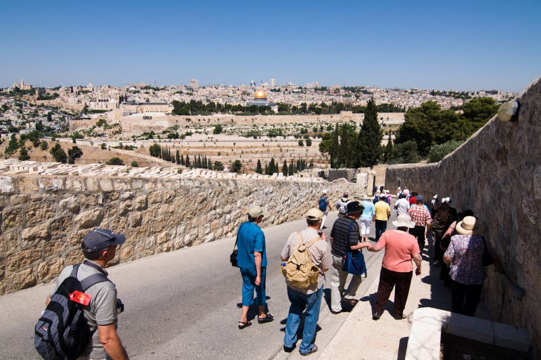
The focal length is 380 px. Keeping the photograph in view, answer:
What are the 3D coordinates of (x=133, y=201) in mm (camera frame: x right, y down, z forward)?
(-2110, 328, 5785)

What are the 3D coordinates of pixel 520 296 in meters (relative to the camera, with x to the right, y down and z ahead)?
(2.41, 1.13, 3.62)

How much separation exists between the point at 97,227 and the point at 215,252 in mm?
2365

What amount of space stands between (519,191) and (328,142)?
6806 centimetres

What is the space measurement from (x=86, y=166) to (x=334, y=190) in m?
10.1

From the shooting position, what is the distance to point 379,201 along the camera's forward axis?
8.45 metres

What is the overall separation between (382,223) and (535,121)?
16.8 feet

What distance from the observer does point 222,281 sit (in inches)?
222

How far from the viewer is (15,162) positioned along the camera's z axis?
8367 millimetres

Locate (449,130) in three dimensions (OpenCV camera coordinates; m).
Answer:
(19.70, -5.47, 41.34)

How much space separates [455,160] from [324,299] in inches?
219

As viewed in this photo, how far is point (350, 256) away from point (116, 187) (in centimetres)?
348

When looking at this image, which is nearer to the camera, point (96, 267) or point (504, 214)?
point (96, 267)

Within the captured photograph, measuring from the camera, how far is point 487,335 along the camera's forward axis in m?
3.31

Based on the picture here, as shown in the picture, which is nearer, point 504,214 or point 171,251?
point 504,214

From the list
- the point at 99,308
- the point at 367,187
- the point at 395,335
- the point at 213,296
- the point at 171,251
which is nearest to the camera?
the point at 99,308

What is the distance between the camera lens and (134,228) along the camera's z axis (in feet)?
19.4

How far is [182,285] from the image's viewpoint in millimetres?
5355

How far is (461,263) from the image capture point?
4.06 metres

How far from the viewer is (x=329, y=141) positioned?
233ft

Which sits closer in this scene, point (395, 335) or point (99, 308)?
point (99, 308)

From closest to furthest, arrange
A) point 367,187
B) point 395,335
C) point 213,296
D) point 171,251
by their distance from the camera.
point 395,335 → point 213,296 → point 171,251 → point 367,187

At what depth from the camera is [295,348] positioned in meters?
3.92
